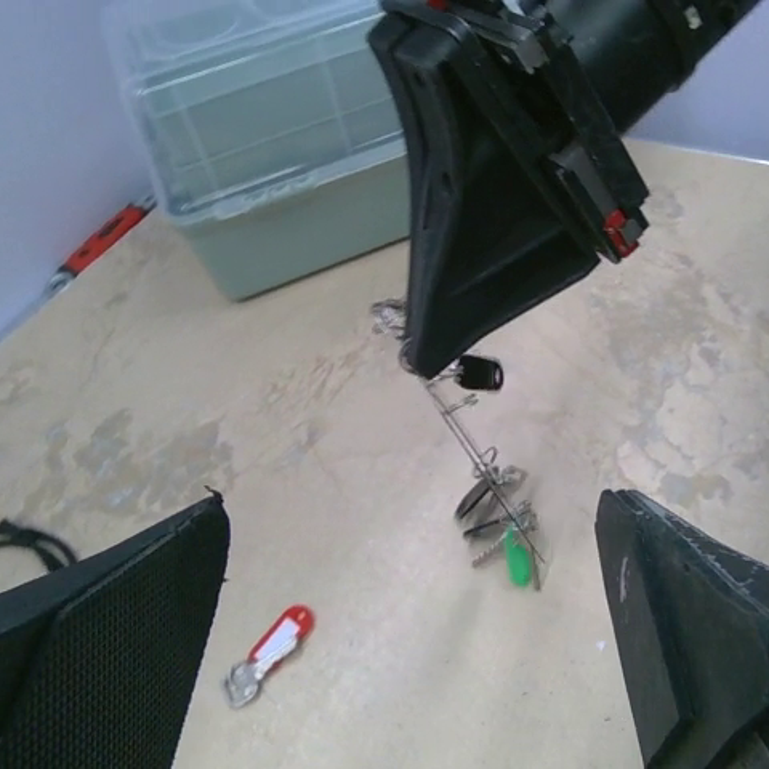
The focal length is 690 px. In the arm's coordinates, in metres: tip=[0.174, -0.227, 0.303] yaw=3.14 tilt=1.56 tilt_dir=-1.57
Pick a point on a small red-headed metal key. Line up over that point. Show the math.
Small red-headed metal key: at (276, 644)
Spot straight below the gripper: below the picture
Offset right in the picture ≈ -0.144 m
Offset up in the picture ≈ 0.085 m
Picture right, in the arm's axes = (cos(yaw), sin(yaw)) = (cos(3.14), sin(3.14)) = (-1.000, 0.002)
Picture up, in the arm's axes = (-sin(yaw), cos(yaw)) = (-0.002, -1.000)
Move = offset right × picture right + offset up × picture up = -0.144 × (-1.000, 0.002) + 0.085 × (-0.002, -1.000) = (0.144, -0.085) m
New position = tip + move = (0.174, -0.227) + (0.144, -0.085) = (0.318, -0.312) m
Length of the move = √(0.144² + (-0.085)²) = 0.167 m
Already lined up (within 0.02 m)? 0.167 ≥ 0.02, so no
